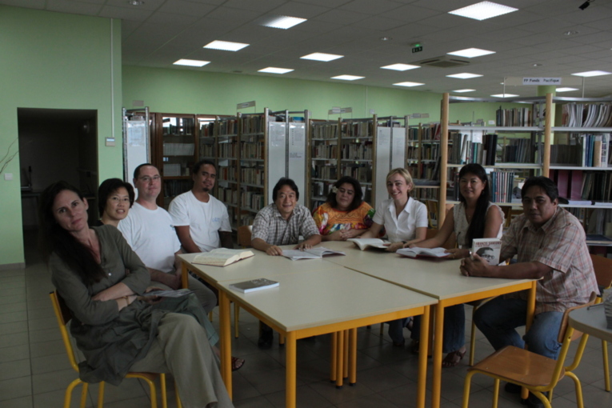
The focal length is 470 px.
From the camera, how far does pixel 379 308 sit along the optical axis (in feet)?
6.80

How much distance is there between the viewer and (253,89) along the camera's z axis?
11539mm

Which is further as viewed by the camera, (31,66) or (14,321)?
(31,66)

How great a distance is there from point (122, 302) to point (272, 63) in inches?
334

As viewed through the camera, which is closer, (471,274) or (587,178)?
(471,274)

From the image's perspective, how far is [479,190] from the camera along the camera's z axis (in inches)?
129

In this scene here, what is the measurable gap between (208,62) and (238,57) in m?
0.89

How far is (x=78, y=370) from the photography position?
7.14 feet

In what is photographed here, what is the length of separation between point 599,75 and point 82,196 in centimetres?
1234

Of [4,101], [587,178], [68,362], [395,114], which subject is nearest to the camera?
[68,362]

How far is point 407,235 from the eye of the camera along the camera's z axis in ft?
12.4

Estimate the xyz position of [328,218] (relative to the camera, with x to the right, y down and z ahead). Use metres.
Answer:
(0.20, 0.13, 4.05)

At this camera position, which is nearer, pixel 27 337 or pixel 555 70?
pixel 27 337

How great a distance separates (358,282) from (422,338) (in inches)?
18.4

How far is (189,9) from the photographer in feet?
20.6

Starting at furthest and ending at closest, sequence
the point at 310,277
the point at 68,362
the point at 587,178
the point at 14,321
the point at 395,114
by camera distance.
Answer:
the point at 395,114, the point at 587,178, the point at 14,321, the point at 68,362, the point at 310,277

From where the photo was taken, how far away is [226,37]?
306 inches

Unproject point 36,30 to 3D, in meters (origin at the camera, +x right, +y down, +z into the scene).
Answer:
(-3.48, -2.25, 6.01)

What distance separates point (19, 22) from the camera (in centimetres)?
592

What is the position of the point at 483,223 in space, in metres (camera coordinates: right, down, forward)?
(1.24, 0.14, 3.25)

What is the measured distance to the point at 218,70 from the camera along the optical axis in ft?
35.3

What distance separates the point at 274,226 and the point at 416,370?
1.48 metres

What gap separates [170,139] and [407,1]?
627 centimetres
